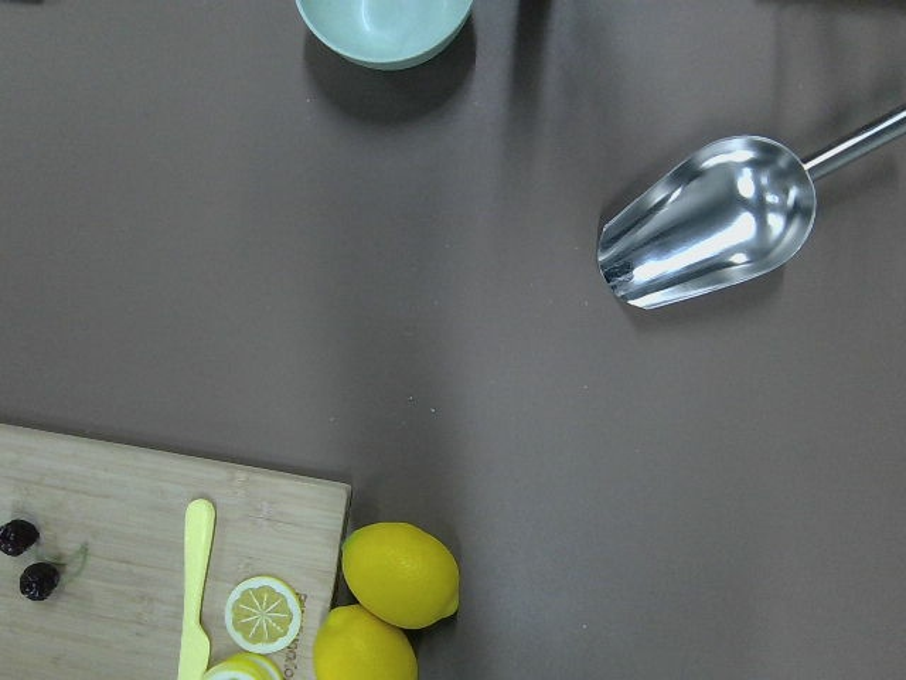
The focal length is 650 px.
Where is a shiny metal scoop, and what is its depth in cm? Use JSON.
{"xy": [728, 216], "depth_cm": 46.8}
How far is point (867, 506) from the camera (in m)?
0.481
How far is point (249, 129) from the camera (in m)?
0.521
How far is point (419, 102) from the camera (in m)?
0.511
